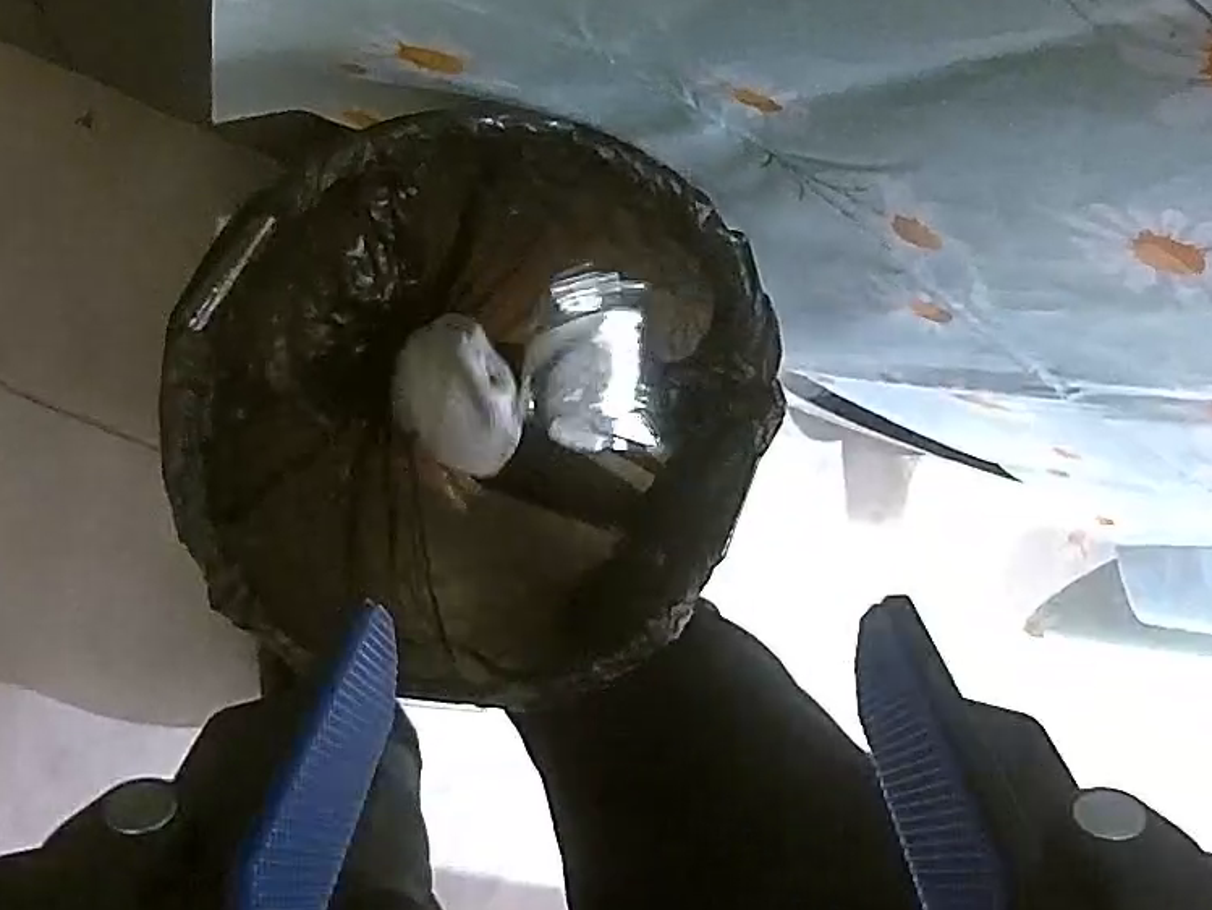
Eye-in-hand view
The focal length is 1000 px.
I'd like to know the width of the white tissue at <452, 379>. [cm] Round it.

I'd estimate 7cm.

